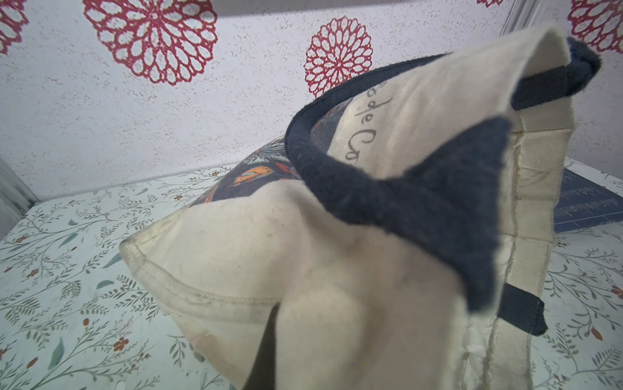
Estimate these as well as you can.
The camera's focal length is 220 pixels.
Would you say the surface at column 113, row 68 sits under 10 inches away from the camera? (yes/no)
No

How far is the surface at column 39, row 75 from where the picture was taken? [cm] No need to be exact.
About 39 centimeters

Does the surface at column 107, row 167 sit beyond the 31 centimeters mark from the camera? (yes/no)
Yes

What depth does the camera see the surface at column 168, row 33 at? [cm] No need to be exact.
About 40 centimeters

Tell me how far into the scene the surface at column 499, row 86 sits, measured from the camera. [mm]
About 56 millimeters

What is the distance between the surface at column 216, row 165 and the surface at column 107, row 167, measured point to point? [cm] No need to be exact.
About 24 centimeters

